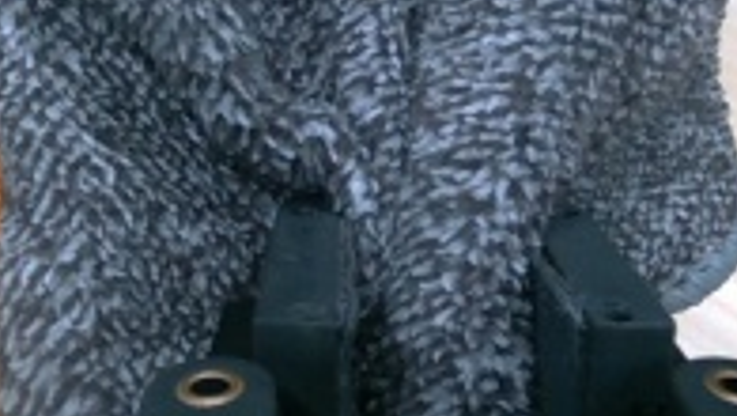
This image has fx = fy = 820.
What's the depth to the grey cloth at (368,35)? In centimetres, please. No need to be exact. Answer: That's 9 cm.
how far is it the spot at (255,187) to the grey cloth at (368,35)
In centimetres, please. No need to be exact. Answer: Best guess: 2 cm.
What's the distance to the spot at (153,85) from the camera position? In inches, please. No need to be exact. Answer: It's roughly 3 in from the lens.
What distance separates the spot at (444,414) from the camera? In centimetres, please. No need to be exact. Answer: It's 8 cm away.
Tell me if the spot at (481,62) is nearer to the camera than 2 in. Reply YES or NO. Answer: NO
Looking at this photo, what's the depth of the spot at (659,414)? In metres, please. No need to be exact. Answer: The spot at (659,414) sits about 0.07 m away.
